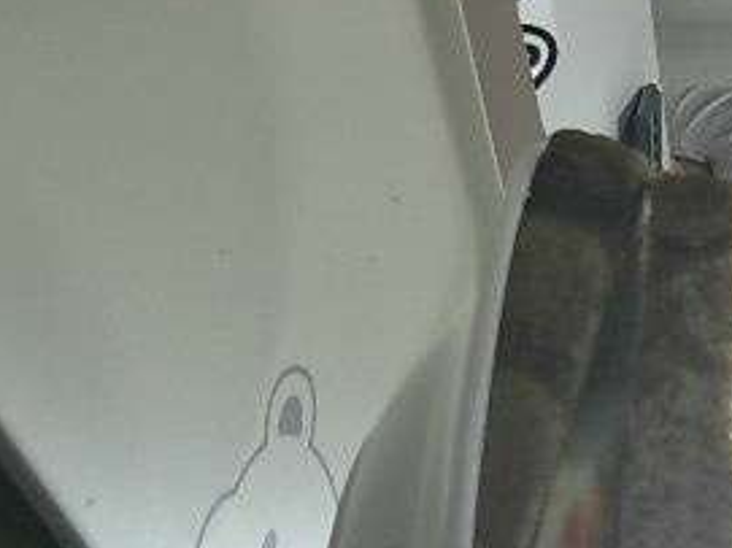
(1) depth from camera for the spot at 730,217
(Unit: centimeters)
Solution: 16.9 cm
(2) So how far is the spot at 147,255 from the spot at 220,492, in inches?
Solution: 3.0 in
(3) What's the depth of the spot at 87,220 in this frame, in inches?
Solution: 10.4 in
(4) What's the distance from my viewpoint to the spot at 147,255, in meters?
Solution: 0.285 m
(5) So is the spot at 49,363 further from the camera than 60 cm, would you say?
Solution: no
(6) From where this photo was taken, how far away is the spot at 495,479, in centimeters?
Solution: 15.4 cm
